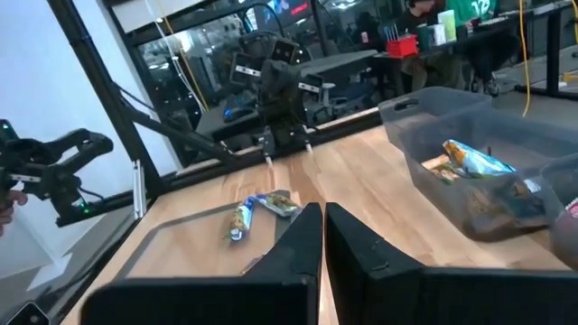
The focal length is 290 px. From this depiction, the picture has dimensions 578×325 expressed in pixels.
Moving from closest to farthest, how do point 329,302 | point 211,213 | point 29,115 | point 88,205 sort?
point 329,302
point 211,213
point 88,205
point 29,115

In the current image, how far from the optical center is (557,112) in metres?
2.57

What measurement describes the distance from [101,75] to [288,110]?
0.44 metres

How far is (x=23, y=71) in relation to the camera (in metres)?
2.71

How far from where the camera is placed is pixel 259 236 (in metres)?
0.46

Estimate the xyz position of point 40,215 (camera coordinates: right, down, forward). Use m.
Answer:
(-2.360, 0.478, 2.706)

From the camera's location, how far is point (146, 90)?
3.81m

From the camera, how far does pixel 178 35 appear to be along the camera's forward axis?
400.9 centimetres

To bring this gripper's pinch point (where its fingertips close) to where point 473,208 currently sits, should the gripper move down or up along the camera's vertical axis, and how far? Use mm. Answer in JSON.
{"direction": "down", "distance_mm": 29}

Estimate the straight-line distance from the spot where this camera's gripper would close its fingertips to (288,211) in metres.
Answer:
0.36

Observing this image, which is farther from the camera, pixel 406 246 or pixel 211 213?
pixel 211 213

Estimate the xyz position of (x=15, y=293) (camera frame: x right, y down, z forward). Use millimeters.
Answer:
(-2316, 1081, 2432)

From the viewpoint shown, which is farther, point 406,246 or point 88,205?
point 88,205

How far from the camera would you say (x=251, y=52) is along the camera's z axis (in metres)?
0.60

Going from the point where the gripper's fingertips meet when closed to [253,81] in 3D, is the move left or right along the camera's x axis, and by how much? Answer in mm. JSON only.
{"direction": "left", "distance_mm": 88}

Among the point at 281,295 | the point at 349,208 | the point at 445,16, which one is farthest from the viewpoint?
the point at 445,16

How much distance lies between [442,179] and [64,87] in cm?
376.8

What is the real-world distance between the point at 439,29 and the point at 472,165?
99.71 inches

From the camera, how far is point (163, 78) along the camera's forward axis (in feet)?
13.11

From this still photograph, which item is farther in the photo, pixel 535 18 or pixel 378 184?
pixel 535 18

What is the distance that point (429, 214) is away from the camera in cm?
38.2

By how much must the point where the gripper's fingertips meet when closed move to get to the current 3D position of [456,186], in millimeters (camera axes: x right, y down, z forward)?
(166, 6, 207)

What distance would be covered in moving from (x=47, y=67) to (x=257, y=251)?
358.7cm

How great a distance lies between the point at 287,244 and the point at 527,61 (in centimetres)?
452.7

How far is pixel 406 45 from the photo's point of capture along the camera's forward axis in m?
2.42

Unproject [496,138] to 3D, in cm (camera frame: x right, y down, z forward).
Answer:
(30.8, -3.9, 44.3)

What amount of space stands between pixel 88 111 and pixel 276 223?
11.779 ft
